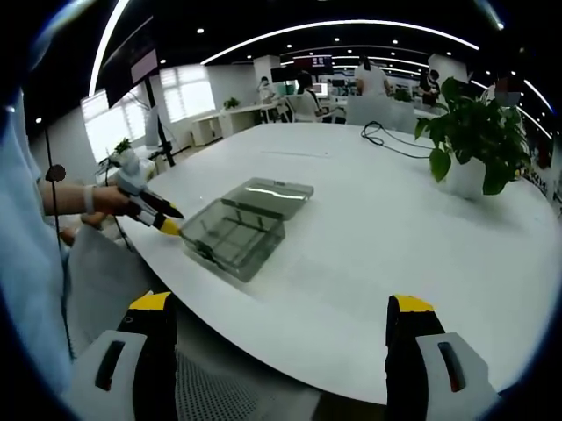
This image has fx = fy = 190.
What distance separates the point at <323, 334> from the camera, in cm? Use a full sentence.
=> From the viewpoint of this photo, the point at <323, 334> is 18.0 cm away.
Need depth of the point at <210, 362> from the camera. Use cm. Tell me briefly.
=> The depth at the point at <210, 362> is 15.9 cm.
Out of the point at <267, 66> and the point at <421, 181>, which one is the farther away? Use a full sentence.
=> Out of the point at <267, 66> and the point at <421, 181>, the one further from the camera is the point at <267, 66>.
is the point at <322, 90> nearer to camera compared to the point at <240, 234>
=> No.
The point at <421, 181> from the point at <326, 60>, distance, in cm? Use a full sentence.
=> The vector from the point at <421, 181> to the point at <326, 60> has a length of 263.4 cm.
